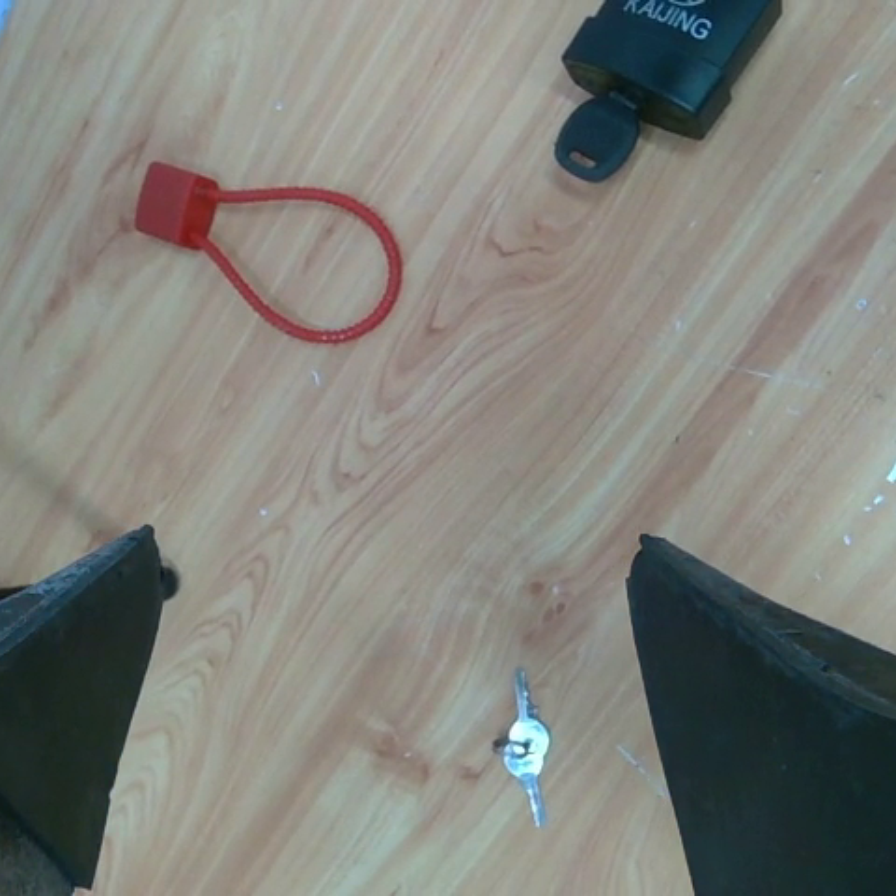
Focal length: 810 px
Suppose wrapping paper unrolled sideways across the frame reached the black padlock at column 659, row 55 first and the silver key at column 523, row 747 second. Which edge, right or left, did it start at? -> right
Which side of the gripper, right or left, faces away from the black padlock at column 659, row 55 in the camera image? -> left
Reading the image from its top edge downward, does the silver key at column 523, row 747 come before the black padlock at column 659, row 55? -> no
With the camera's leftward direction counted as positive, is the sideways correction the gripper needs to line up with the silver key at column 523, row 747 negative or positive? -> negative
